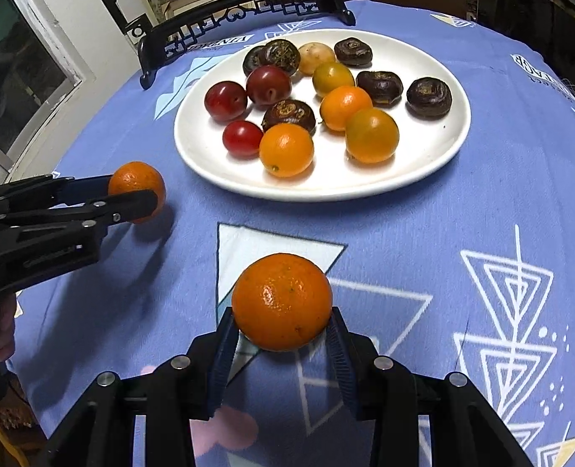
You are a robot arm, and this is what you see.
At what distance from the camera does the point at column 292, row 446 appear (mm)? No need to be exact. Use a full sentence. Looking through the camera, the point at column 292, row 446 is about 105 mm away.
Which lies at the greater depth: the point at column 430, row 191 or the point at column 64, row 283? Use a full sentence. Between the point at column 430, row 191 and the point at column 64, row 283, the object deeper in the scene is the point at column 64, row 283.
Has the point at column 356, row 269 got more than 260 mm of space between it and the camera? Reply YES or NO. NO
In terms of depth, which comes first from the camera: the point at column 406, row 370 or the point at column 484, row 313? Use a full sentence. In this photo, of the point at column 406, row 370 and the point at column 484, row 313, the one closer to the camera is the point at column 406, row 370.
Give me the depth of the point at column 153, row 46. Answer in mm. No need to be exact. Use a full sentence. In camera coordinates, the point at column 153, row 46 has a depth of 345 mm.
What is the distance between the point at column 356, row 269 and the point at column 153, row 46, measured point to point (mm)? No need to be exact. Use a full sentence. Measured in 3D, the distance from the point at column 356, row 269 to the point at column 153, row 46 is 517 mm.
